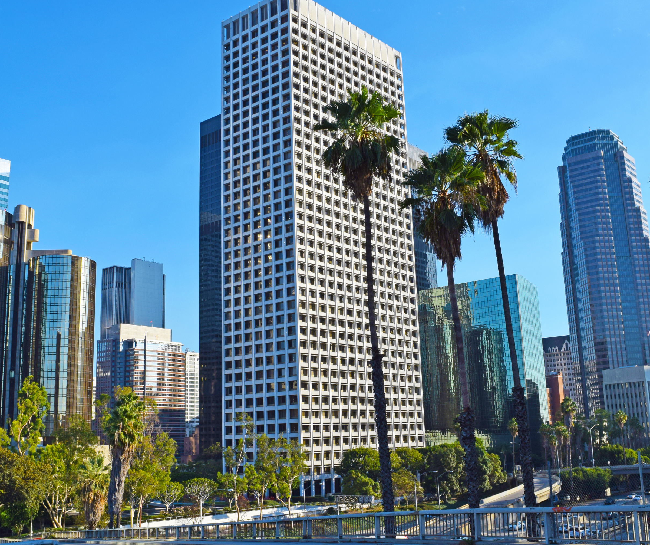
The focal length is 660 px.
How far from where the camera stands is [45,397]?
7458 centimetres

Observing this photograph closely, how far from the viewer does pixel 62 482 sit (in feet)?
231

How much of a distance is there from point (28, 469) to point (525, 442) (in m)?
49.9

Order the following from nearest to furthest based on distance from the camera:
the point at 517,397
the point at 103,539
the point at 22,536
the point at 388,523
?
the point at 388,523
the point at 517,397
the point at 103,539
the point at 22,536

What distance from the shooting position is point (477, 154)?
3219 cm

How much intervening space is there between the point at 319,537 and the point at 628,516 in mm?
13586

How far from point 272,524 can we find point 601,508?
25953 mm

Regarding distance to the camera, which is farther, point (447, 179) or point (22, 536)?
point (22, 536)

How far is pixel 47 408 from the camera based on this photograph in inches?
3015

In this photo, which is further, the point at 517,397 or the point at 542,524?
the point at 517,397

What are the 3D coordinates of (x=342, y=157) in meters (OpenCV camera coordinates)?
(0.90, -5.80, 33.40)

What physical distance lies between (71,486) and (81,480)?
1.21m

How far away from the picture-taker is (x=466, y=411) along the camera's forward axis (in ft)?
98.6

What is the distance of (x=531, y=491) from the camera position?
27834 millimetres

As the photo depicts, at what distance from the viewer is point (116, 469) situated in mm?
58077

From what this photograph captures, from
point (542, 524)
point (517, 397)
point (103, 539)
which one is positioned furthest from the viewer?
point (103, 539)

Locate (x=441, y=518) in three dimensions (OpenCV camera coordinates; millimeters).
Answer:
(3866, 8180, 22309)

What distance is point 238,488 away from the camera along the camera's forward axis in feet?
261

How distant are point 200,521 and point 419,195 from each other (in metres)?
52.1

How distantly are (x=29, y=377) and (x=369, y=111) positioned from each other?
202 feet

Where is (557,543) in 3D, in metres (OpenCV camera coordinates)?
(6.29, 7.31, 18.14)

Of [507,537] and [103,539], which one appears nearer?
[507,537]

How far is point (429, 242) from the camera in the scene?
32.5 m
